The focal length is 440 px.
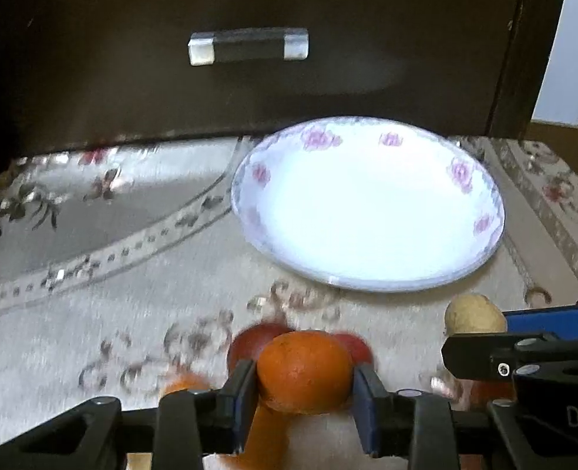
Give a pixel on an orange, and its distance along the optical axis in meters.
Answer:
(304, 371), 0.134 meters

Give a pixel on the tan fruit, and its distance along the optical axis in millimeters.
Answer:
(475, 314), 170 millimeters

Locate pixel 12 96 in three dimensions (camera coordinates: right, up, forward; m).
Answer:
(-0.250, 0.130, 0.323)

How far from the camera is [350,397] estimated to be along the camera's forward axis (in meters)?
0.141

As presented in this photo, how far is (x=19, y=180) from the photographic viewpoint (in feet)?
1.121

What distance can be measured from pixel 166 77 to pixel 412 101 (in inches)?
8.36

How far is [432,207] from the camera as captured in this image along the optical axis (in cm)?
30.6

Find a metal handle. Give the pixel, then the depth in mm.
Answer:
(247, 46), 308 mm

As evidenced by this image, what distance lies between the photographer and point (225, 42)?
0.305m

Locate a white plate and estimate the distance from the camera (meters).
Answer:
(463, 172), 0.308 meters

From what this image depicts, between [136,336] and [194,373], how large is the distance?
4.4 centimetres

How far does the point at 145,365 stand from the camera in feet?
0.723

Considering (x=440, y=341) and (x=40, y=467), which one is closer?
(x=40, y=467)

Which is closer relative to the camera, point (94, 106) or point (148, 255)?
point (148, 255)

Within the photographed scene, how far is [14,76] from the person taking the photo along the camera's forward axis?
312mm

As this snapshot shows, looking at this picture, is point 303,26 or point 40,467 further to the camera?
point 303,26

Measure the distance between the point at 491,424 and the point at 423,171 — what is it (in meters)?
0.268

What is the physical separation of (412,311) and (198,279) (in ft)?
0.432

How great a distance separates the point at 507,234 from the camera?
0.295 metres

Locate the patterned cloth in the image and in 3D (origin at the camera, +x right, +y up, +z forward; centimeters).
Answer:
[37,362], at (-14.7, -7.1, 21.6)

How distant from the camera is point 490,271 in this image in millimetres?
270

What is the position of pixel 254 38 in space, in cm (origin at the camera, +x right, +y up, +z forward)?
(-2.7, 14.9, 30.6)
